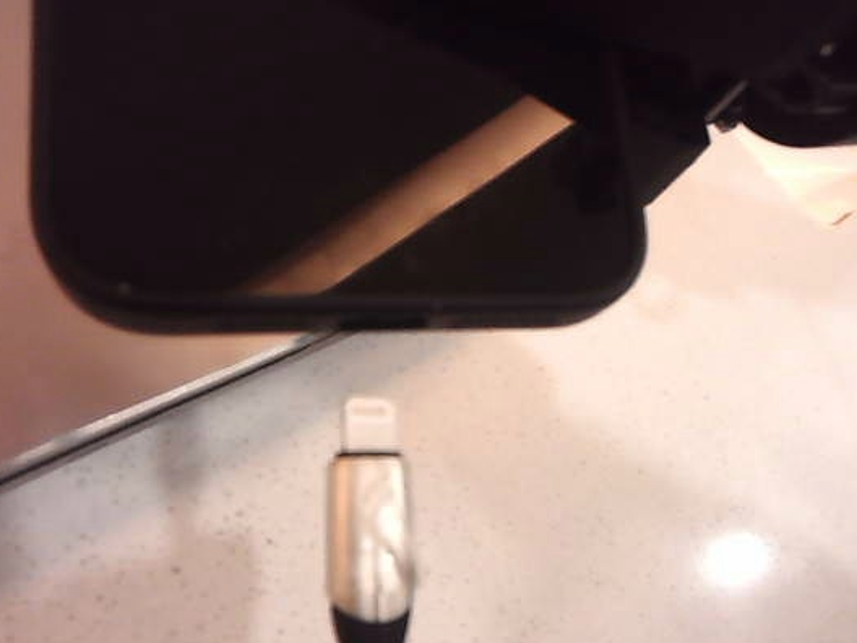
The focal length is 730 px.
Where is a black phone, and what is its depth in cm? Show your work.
Position in the image: (254, 163)
Opposite edges: (33, 165), (625, 165)
Span in pixels = 625 - 33 = 592 px
Physical span ~ 7.7 cm
Depth = focal length * physical span / span in pixels = 730 * 7.7 / 592 = 9.5 cm
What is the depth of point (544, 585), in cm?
22.6
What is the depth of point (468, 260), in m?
0.097
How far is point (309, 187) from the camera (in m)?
0.093
